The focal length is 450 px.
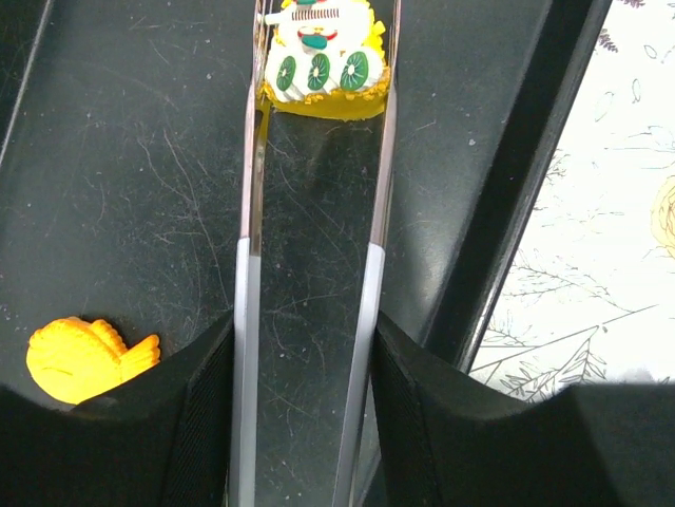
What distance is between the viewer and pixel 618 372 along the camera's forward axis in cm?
18.1

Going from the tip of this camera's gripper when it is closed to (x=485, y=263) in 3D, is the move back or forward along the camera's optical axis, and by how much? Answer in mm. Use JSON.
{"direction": "forward", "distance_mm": 19}

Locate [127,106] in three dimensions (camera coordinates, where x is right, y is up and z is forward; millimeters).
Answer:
(-95, 66, 199)

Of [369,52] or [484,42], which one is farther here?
[484,42]

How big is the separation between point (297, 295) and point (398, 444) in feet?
0.323

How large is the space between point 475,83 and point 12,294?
0.742 ft

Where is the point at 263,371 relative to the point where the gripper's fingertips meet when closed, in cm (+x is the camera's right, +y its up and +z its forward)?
(-2.2, -3.0, 4.4)

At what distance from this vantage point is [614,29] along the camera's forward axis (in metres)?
0.181

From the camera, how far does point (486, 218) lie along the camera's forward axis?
0.176 m

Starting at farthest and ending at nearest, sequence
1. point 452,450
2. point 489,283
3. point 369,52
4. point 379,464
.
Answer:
1. point 379,464
2. point 489,283
3. point 369,52
4. point 452,450

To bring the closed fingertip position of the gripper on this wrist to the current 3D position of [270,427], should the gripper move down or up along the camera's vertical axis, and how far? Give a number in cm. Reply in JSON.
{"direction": "down", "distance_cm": 5.4}

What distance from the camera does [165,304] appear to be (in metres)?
0.197

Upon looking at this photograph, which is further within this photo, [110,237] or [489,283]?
[110,237]

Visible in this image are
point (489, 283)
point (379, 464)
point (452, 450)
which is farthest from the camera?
point (379, 464)

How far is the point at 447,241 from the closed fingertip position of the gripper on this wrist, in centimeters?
7.0

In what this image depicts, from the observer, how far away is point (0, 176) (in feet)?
0.671

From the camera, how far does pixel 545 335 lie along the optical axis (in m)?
0.183

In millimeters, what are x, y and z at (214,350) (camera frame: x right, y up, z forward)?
(-29, -23, 106)

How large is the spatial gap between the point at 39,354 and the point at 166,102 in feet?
0.396

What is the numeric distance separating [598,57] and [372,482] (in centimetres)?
19.0

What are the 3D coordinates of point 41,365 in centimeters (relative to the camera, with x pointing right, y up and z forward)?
(-12.5, -4.7, 18.3)

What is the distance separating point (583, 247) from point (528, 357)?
48 millimetres

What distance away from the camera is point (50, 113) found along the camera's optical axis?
0.663 ft

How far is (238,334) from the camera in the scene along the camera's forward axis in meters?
0.116

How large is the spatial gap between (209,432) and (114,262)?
13.1 centimetres

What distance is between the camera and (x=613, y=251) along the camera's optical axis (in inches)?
7.12
